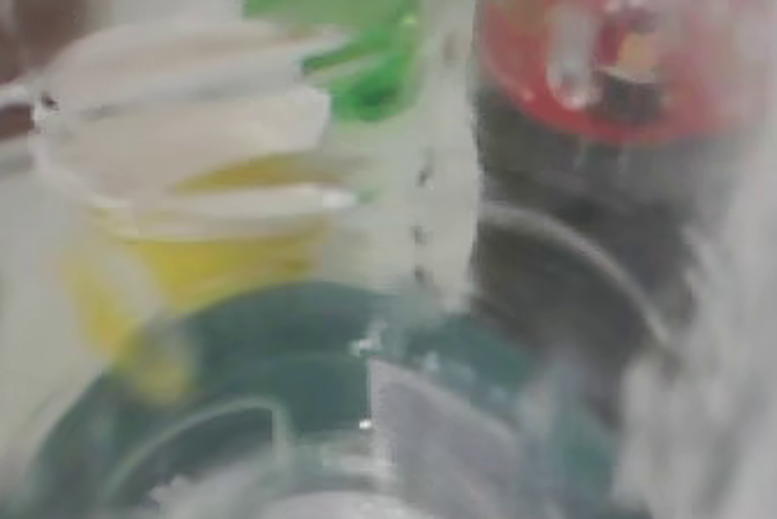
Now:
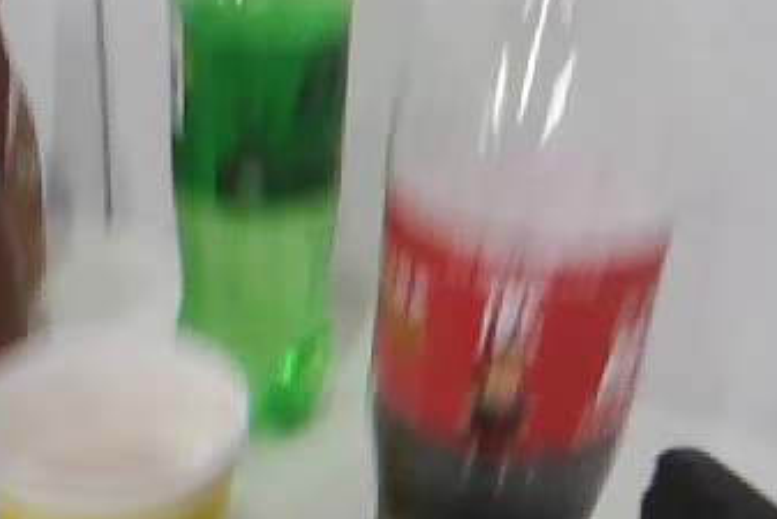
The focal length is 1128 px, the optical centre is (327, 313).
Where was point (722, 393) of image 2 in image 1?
out of view
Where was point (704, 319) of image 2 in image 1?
out of view
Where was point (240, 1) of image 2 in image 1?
out of view
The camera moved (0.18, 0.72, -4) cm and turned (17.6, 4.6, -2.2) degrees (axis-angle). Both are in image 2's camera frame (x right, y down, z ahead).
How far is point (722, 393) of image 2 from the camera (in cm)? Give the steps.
Match in image 1: out of view, so can't triangulate
Depth ≈ 50.4 cm
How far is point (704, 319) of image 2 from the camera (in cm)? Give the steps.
Match in image 1: out of view, so can't triangulate
Depth ≈ 49.3 cm
